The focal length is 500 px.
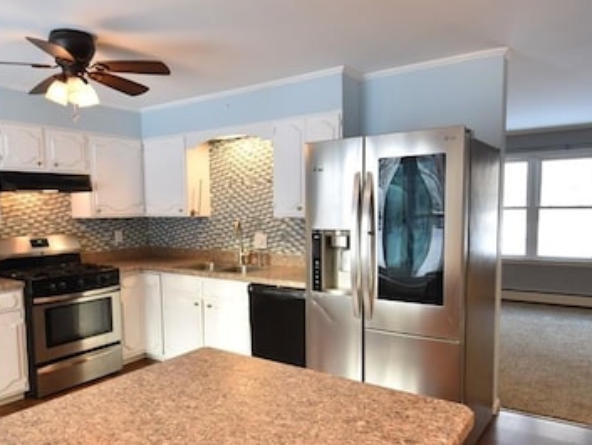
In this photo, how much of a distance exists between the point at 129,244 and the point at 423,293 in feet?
10.9

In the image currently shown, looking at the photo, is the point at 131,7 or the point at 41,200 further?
the point at 41,200

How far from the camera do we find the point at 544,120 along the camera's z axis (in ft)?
19.7

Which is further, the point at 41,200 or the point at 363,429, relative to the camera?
the point at 41,200

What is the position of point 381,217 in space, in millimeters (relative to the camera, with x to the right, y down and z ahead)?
(476, -23, 2820)

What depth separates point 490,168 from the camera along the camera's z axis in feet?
9.95

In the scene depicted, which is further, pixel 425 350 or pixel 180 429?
pixel 425 350

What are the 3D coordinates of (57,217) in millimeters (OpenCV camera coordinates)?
(-2129, -39, 4342)

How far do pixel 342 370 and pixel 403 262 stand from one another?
784mm

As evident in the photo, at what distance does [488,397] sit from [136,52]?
3.10 m

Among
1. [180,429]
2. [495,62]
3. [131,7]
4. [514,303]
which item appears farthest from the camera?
[514,303]

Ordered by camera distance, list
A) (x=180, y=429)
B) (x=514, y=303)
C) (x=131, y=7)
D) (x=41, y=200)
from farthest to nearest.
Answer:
(x=514, y=303)
(x=41, y=200)
(x=131, y=7)
(x=180, y=429)

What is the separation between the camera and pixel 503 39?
2.99 m

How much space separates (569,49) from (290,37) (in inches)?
70.1

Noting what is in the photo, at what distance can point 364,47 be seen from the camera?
3086 millimetres

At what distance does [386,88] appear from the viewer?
3.62 m

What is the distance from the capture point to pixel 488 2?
2463mm

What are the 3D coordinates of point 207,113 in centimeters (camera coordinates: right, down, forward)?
(-77, -92, 427)

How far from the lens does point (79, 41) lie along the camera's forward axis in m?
2.60

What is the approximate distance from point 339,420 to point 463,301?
5.42ft

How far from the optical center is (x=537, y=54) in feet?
11.0

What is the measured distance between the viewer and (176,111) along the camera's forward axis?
14.7 ft

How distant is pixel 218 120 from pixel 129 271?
1.50 metres
